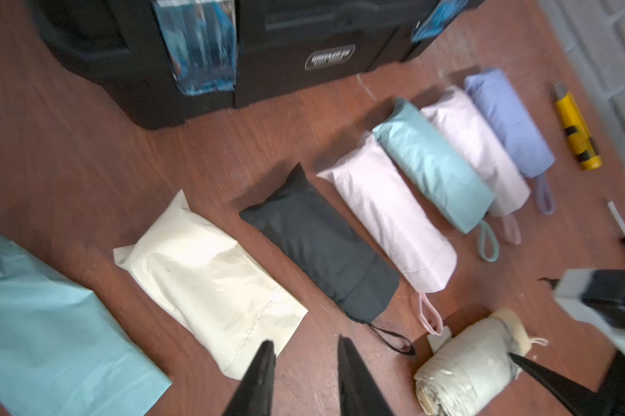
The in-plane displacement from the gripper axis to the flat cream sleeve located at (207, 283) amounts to 0.093 m to the left and 0.068 m down.
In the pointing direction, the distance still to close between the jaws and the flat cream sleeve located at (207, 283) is 0.108 m.
